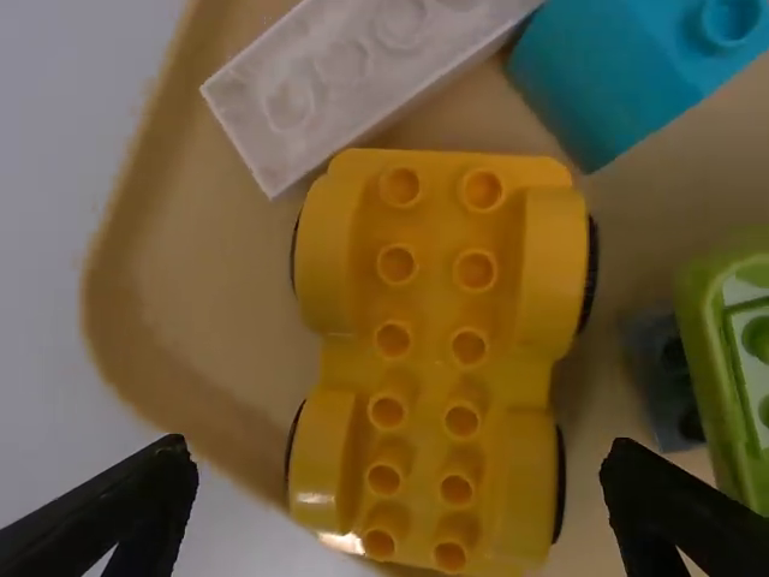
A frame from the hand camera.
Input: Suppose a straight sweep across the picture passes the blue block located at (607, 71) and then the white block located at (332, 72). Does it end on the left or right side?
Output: left
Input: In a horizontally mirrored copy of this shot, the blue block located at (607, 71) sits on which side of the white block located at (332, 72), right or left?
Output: left
